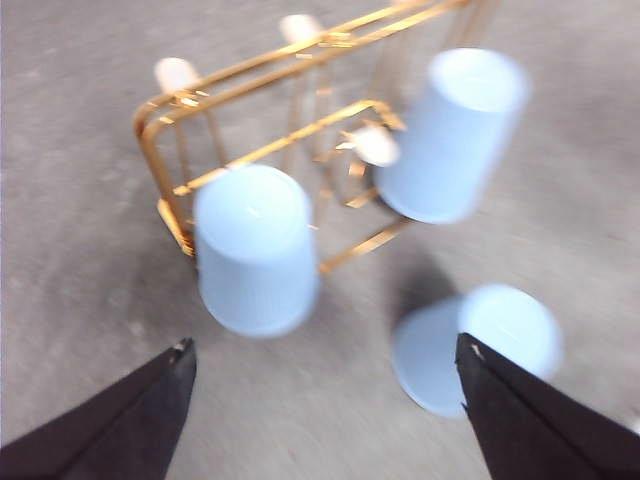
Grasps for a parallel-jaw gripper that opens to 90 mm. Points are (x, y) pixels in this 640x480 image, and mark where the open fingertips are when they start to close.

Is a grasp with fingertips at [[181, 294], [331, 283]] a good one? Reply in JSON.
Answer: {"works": false, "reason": "slips"}

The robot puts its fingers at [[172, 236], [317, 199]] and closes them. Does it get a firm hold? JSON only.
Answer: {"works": true}

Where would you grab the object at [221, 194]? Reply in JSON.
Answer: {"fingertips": [[180, 251], [326, 241]]}

